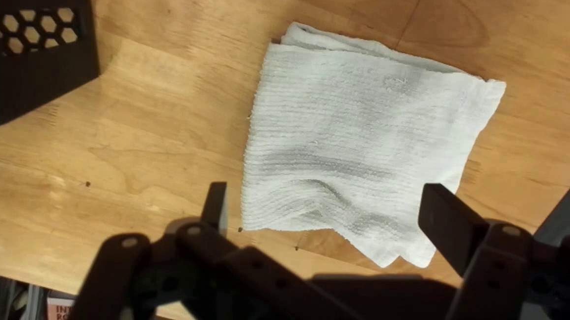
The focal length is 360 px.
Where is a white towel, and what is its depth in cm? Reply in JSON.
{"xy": [359, 119], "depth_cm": 33.3}
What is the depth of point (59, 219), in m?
0.377
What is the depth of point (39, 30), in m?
0.237
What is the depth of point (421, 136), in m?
0.336
